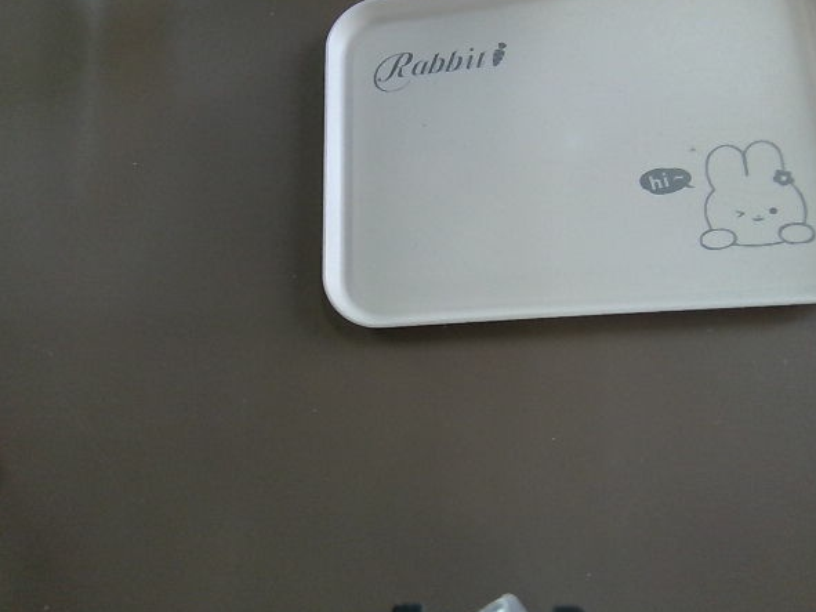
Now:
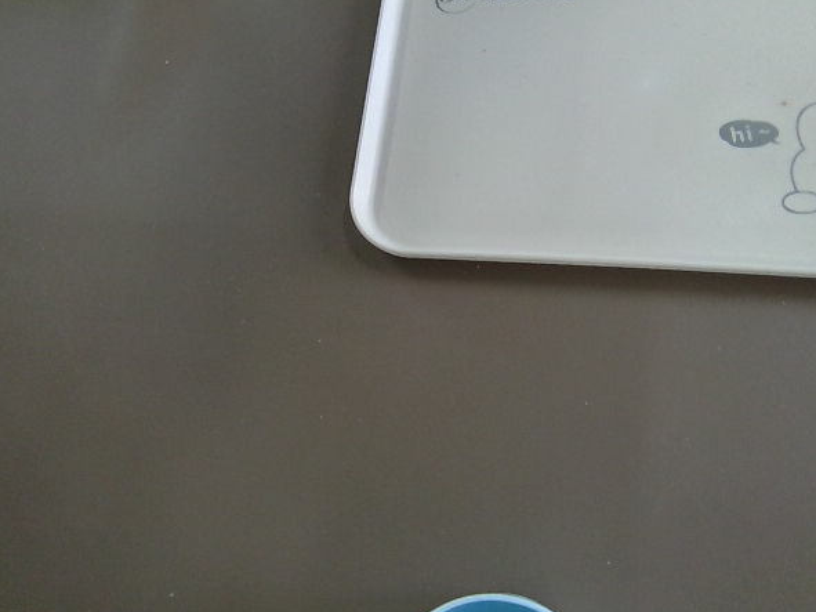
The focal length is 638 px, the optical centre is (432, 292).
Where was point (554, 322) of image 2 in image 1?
[517, 371]
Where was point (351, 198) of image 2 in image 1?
[324, 278]
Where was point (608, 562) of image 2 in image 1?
[586, 575]
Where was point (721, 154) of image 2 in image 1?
[643, 202]
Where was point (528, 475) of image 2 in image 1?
[510, 509]
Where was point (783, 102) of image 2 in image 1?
[692, 148]
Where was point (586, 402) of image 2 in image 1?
[552, 439]
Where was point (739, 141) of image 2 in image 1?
[658, 188]
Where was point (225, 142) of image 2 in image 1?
[201, 236]
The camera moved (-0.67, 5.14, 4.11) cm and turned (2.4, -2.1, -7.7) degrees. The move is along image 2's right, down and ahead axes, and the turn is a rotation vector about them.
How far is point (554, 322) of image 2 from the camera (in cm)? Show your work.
In image 1: (517, 371)
Lens distortion: small
With the camera's turn undone = (517, 371) rotated by (-2.4, 2.1, 7.7) degrees = (528, 411)
Parallax in y = 411 - 322 = 89 px
Pixels from centre = 411 - 292 = 119 px
Depth = (focal length × move down - pixels from centre × move ahead) / parallax = (638 × 5.14 - 119 × 4.11) / 89 = (3279.32 - 489.09) / 89 = 2790.23 / 89 = 31.4 cm
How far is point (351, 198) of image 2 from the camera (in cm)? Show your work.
In image 1: (324, 278)
Lens distortion: small
With the camera's turn undone = (324, 278) rotated by (-2.4, 2.1, 7.7) degrees = (349, 292)
Parallax in y = 292 - 198 = 94 px
Pixels from centre = 292 - 292 = 0 px
Depth = (focal length × move down - pixels from centre × move ahead) / parallax = (638 × 5.14 - 0 × 4.11) / 94 = (3279.32 - 0) / 94 = 3279.32 / 94 = 34.9 cm
